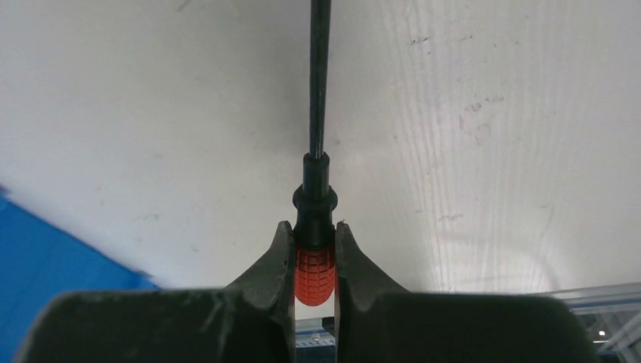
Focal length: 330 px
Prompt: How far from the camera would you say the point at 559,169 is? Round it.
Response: around 8 in

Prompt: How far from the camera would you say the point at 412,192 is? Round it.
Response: around 8 in

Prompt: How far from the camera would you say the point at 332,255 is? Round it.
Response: around 5 in

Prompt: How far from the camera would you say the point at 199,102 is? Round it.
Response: around 6 in

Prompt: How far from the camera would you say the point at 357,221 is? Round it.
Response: around 9 in

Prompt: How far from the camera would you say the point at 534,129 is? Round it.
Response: around 7 in

